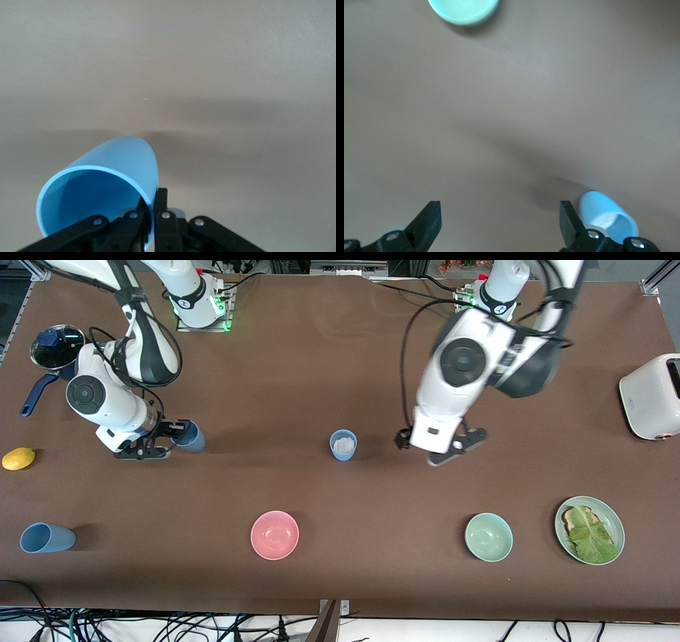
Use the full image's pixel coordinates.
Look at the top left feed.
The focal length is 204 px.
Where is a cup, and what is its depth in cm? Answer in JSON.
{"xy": [100, 189], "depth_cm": 19.4}
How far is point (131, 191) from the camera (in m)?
0.202
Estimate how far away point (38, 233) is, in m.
0.325
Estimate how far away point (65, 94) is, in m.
0.264
